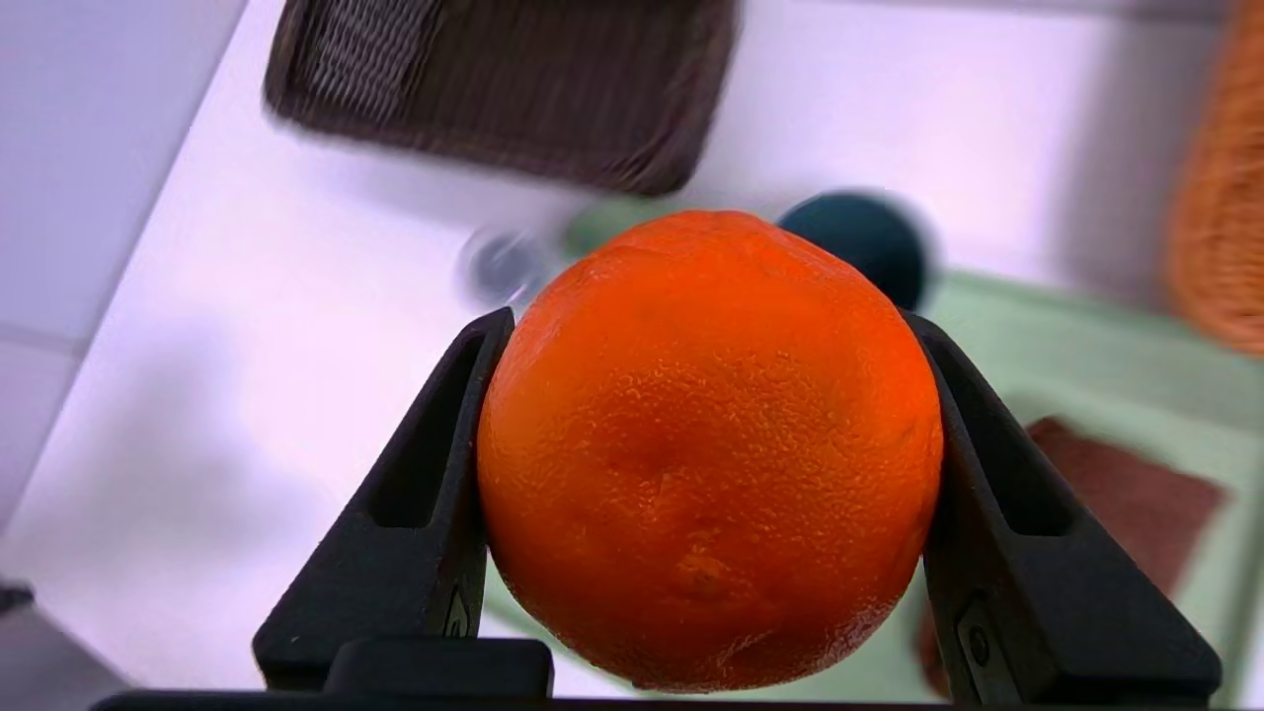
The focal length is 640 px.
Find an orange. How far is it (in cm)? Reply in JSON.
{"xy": [713, 435], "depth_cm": 7.5}
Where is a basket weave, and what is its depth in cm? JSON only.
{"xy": [1218, 225], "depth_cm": 24.1}
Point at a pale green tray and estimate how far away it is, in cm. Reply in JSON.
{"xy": [1086, 361], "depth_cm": 31.6}
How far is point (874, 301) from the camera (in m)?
0.089
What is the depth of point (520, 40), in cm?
46.8
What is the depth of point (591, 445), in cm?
7.8
